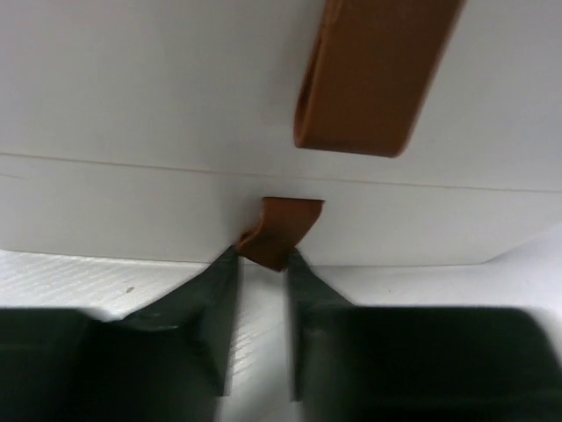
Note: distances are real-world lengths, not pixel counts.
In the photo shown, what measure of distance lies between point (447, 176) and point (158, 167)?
0.09m

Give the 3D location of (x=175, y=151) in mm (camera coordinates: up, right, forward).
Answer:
(16, -26, 90)

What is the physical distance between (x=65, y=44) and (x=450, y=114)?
0.08 metres

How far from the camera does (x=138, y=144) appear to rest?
87mm

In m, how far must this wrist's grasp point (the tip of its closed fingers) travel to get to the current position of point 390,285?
0.07

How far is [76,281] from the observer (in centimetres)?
14.8

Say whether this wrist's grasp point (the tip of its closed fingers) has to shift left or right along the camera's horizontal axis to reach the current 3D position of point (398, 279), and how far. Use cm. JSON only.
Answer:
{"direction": "right", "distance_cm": 6.7}

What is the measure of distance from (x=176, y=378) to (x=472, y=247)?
0.485 ft

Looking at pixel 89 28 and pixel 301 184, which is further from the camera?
pixel 301 184

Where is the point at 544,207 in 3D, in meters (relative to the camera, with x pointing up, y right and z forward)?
(0.002, 0.101, 0.127)

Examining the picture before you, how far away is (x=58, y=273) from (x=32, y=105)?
0.315ft

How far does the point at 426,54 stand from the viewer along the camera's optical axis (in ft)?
0.18

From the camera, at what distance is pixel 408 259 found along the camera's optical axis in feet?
0.55

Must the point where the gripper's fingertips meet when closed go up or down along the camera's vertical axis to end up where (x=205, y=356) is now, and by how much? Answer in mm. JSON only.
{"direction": "down", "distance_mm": 17}

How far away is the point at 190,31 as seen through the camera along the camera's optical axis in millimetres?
60

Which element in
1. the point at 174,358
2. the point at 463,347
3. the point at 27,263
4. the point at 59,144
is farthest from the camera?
the point at 27,263

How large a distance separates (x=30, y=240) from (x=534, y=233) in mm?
212

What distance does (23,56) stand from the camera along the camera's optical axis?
0.07 meters

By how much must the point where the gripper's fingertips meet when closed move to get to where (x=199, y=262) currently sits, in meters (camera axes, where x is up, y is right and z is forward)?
(-0.006, -0.029, 0.011)

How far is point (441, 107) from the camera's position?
79 mm

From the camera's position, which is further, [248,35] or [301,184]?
[301,184]

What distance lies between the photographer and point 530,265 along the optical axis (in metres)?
0.19

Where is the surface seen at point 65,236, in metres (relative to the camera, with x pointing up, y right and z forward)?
(-0.009, -0.082, 0.135)

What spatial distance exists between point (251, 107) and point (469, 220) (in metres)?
0.10

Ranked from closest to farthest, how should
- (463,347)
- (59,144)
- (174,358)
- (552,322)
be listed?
(463,347)
(174,358)
(59,144)
(552,322)

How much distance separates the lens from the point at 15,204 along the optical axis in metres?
0.11

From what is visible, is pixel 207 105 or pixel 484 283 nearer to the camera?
pixel 207 105
